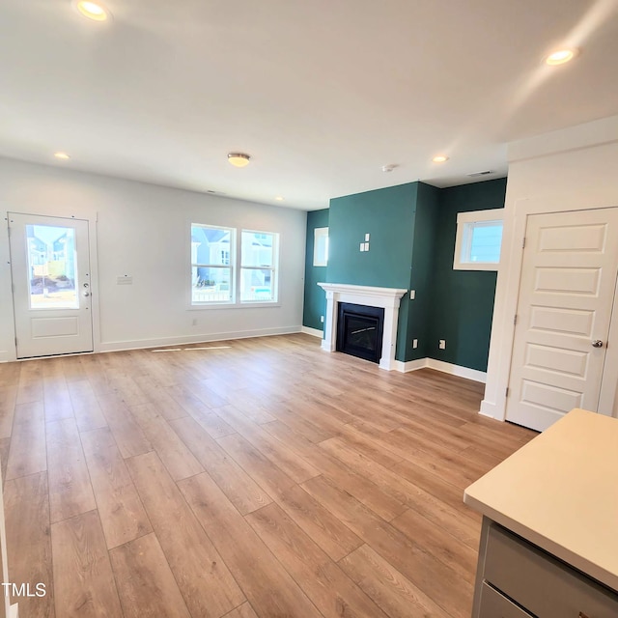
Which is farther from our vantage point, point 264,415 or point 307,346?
point 307,346

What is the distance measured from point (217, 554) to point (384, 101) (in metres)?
3.13

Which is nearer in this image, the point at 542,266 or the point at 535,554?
the point at 535,554

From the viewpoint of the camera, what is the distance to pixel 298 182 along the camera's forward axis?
16.1 feet

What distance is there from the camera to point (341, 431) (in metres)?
3.00

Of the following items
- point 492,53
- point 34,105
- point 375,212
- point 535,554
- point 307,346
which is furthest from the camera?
point 307,346

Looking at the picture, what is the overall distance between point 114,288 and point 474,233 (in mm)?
5514

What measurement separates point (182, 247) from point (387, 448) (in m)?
4.81

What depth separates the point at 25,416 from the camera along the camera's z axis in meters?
3.06

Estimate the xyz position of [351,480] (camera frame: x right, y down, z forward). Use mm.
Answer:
(298, 1189, 2301)

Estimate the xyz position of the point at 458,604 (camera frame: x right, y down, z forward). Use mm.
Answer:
(655, 1299, 1455)

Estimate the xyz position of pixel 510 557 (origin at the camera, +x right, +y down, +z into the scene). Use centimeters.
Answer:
(48, 59, 79)

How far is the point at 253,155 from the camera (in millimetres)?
3840

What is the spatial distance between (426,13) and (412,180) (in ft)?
10.0

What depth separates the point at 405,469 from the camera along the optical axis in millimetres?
2449

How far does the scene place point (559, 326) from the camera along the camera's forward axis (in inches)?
117

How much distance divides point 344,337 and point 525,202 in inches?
136

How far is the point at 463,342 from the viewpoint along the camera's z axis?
474 centimetres

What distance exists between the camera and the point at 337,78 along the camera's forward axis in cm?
226

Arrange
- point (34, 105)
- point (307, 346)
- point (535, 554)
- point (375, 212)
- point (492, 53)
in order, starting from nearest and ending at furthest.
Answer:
point (535, 554) < point (492, 53) < point (34, 105) < point (375, 212) < point (307, 346)

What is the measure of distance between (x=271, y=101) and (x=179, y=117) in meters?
0.91

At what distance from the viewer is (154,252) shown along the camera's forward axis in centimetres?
559
